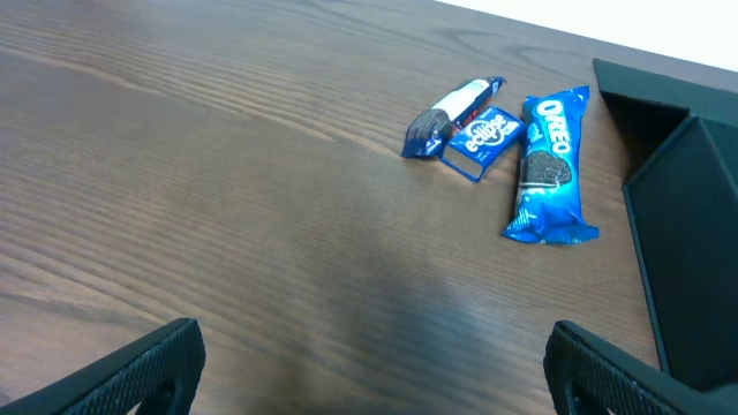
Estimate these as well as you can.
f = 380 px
Which direction, left or right, aligns the end effector with the blue Eclipse pack near [496, 128]? Reply in plain English. Answer: Hmm, right.
if the hand moves 40 cm straight ahead, does it still fall short of the blue Eclipse pack near [496, 128]
Yes or no? Answer: no
